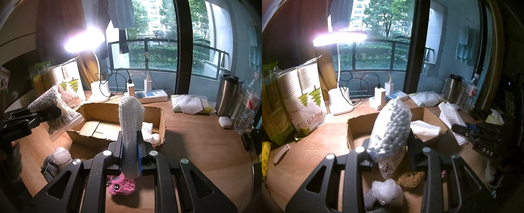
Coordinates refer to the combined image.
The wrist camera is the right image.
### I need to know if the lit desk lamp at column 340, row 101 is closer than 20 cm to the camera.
no

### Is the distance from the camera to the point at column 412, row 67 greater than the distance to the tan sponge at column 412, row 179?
yes

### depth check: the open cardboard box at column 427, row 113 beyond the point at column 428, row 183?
yes

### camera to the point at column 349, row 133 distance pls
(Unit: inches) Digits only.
9.5

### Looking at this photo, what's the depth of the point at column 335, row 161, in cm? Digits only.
6.1

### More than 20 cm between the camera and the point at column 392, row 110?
no

